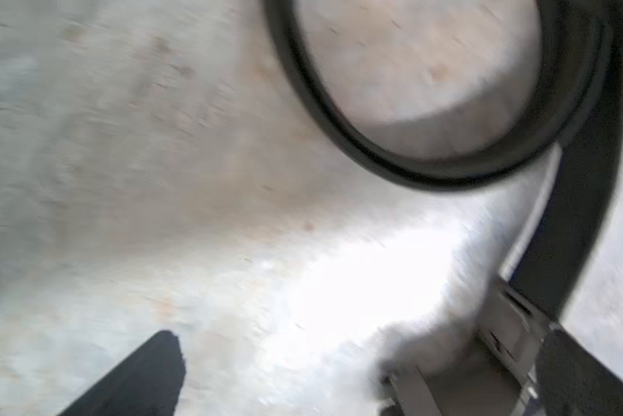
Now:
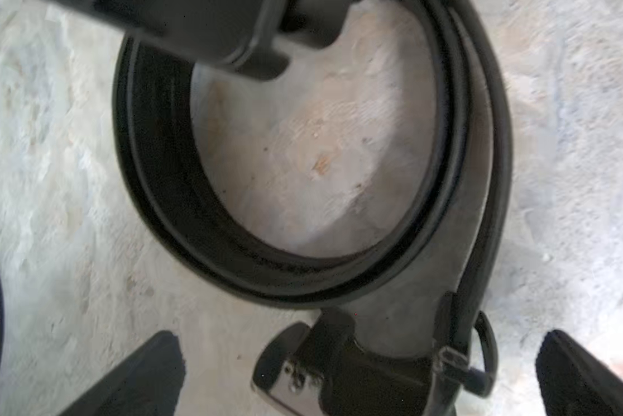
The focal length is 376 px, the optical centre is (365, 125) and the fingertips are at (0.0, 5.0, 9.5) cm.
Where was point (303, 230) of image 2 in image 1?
[392, 114]
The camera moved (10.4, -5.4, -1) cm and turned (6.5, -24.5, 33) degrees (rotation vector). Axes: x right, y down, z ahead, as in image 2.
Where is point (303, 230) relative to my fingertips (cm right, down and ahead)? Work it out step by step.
In image 1: (392, 114)
Lens distortion: small
With the camera's turn undone = (392, 114) rotated by (-6.5, 24.5, -33) degrees = (561, 92)
Parallax in x = 561 - 303 = 258 px
Pixels from centre = 561 - 365 = 196 px
Depth = (focal length × move right - pixels from centre × move ahead) / parallax = (376 × 10.4 - 196 × (-1)) / 258 = (3910.4 - (-196)) / 258 = 4106.4 / 258 = 15.9 cm
Right of the camera ≈ -2.6 cm
Down from the camera ≈ 4.1 cm
Offset = (right, down, depth) - fingertips = (-2.6, 4.1, 15.9) - (0.0, 5.0, 9.5) = (-2.6, -0.9, 6.4) cm
Between the fingers? no
